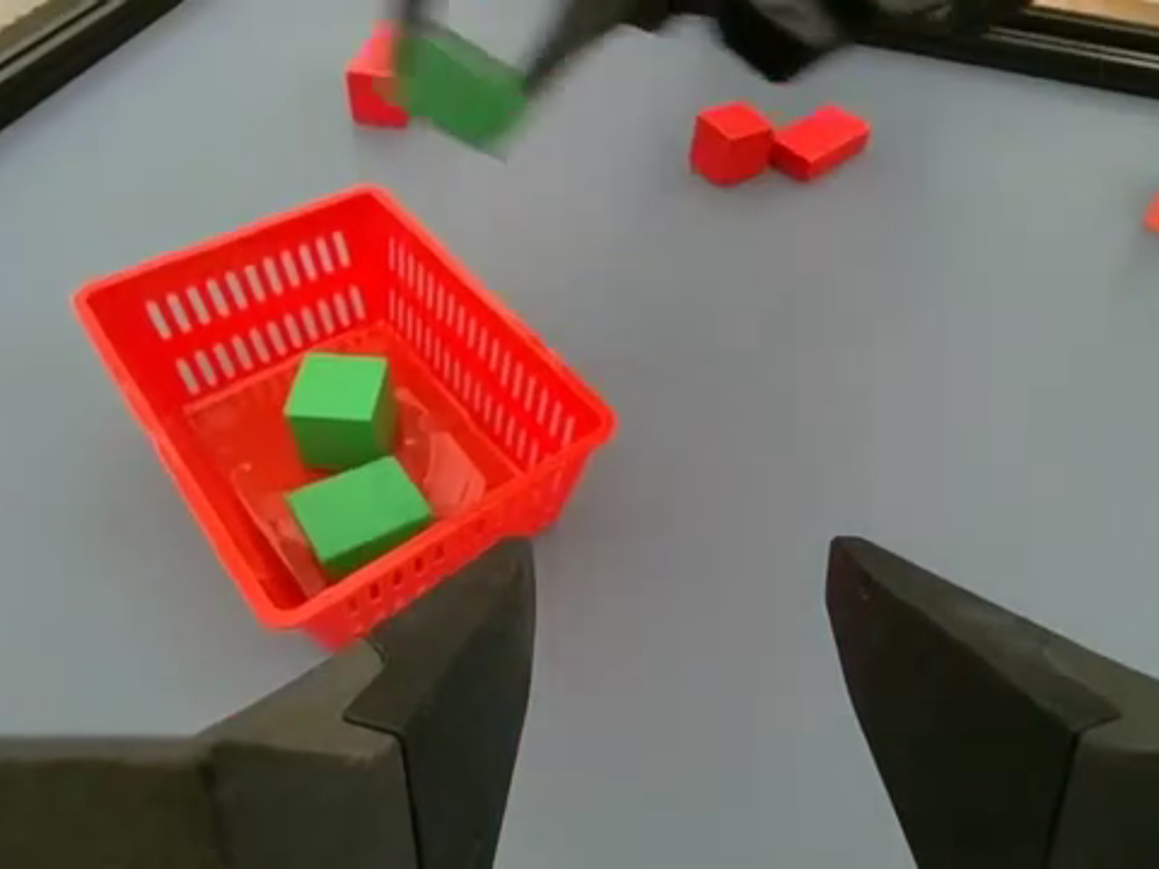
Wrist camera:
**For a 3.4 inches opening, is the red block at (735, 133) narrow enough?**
yes

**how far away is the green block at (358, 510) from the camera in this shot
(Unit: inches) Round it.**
around 10 inches

